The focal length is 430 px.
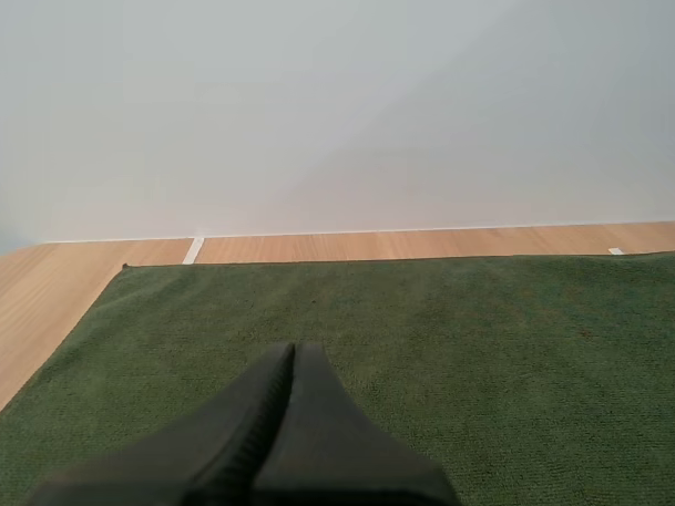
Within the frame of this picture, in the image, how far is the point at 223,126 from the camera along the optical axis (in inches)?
17.01

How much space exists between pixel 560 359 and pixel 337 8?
34.4cm

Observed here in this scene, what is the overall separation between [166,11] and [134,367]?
304mm

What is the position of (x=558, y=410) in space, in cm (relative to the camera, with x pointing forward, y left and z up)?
(26.5, -13.8, -9.9)

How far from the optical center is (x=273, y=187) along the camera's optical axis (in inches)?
18.37

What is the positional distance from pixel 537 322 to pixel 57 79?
1.573ft

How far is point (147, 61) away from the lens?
15.71 inches

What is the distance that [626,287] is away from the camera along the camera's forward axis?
1.220 ft

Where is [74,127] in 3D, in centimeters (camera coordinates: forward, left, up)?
(42.8, 26.1, 12.5)

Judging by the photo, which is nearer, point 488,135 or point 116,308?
point 116,308

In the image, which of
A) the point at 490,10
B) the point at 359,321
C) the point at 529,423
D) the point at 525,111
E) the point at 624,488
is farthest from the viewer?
the point at 525,111

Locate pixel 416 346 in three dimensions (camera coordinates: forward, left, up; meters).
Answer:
(0.319, -0.058, -0.069)

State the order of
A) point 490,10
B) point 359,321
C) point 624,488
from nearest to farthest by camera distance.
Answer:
point 624,488 < point 359,321 < point 490,10

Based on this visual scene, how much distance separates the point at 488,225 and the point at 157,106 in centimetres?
37.4

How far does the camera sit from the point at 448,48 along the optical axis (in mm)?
400

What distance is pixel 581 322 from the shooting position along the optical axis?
33.5 centimetres

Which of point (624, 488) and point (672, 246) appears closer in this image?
point (624, 488)

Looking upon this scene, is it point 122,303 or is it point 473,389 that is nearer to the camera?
point 473,389

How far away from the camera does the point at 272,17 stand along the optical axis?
1.257 feet

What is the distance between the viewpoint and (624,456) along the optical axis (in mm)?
237

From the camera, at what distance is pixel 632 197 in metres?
0.483

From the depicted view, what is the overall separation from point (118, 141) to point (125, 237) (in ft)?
0.369

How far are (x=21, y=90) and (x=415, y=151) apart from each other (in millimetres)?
386
